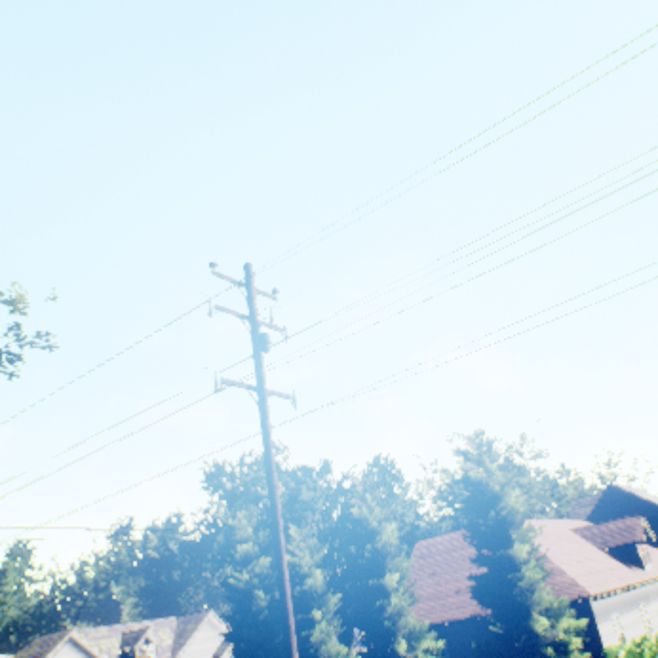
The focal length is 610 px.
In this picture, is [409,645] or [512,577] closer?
[512,577]

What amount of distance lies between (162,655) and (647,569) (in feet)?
153

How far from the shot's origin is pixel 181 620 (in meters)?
65.7

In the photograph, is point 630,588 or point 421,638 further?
point 630,588

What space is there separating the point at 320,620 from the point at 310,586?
171 cm

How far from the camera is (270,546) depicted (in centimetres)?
3622

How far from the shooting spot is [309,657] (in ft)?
94.1

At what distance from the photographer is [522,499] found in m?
24.7

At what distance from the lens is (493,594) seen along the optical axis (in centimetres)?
2377

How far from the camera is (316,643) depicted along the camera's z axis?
29087mm

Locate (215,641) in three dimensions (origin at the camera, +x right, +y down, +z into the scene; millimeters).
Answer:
(-11610, 33086, 63667)

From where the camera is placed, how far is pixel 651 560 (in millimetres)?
37742

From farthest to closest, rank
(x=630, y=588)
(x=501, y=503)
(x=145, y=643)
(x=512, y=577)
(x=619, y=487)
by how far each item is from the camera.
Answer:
1. (x=145, y=643)
2. (x=619, y=487)
3. (x=630, y=588)
4. (x=501, y=503)
5. (x=512, y=577)

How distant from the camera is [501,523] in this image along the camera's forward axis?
24.6 meters

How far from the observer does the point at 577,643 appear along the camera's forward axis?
2167 centimetres

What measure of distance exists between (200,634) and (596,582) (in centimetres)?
4849

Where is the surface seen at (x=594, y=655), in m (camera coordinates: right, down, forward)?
(10.85, 13.38, 23.84)

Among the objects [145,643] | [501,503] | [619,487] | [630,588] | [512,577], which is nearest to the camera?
[512,577]

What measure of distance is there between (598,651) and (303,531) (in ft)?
47.9

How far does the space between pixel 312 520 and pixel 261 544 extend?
3.30 meters

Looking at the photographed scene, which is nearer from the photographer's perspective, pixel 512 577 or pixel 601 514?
pixel 512 577

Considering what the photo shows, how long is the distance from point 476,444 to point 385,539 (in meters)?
6.13

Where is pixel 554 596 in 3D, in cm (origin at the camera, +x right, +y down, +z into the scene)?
(976, 1162, 2537)
